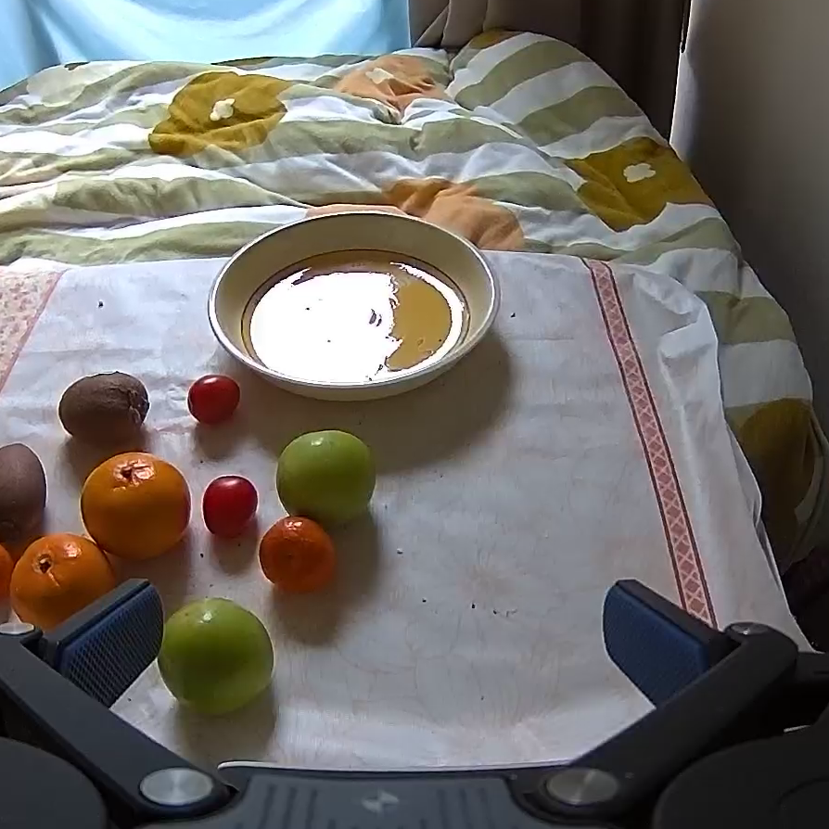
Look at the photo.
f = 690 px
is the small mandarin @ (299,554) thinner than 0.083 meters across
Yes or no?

yes

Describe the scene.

A gripper faces a pale cloth spread over a bed with striped, flowery bedding. Various round fruits and small red tomatoes sit mostly on the left, near a shallow, shiny dish. Bright light comes from behind a blue curtain at the back.

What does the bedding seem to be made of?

It seems to be made of soft printed fabric.

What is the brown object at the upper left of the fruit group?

It looks like a kiwi fruit.

